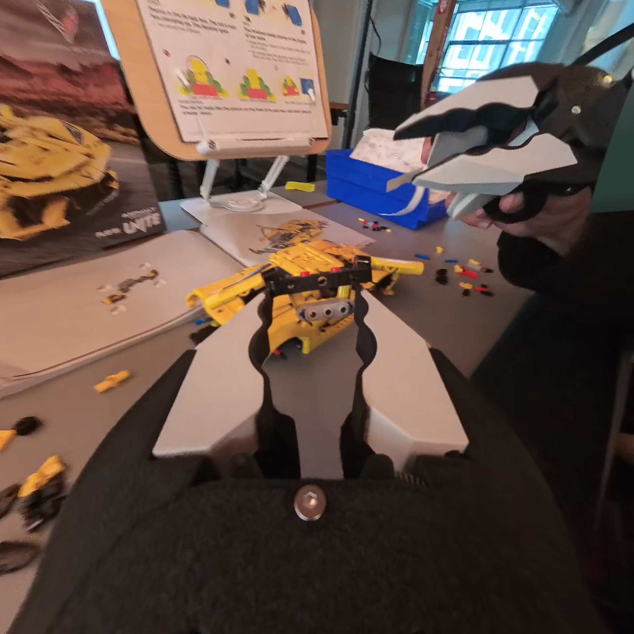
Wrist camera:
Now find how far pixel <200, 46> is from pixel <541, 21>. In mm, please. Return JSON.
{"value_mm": 7693}
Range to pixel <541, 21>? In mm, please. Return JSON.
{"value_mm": 4701}
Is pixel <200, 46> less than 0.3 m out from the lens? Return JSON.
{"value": false}
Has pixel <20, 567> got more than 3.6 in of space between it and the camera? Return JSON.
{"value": true}
